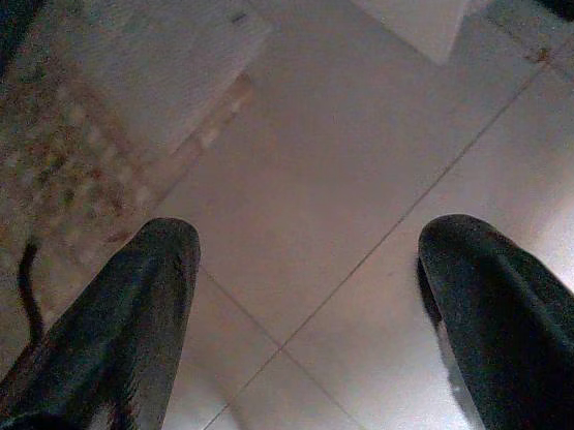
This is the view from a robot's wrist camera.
measured distance the surface at (268, 131) to the surface at (261, 359) (metres)	0.36
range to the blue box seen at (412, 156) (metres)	Can't see any blue box.
